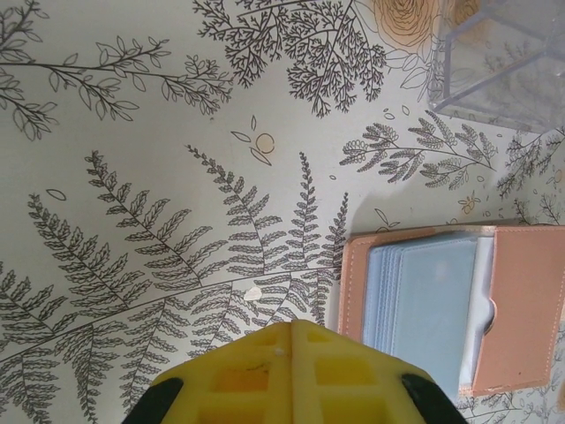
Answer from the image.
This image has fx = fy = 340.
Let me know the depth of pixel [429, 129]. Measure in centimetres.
About 16.6 centimetres
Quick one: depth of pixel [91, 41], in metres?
About 0.096 metres
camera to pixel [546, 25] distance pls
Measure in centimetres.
About 19.5 centimetres
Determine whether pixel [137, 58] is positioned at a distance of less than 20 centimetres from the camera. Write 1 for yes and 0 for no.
1
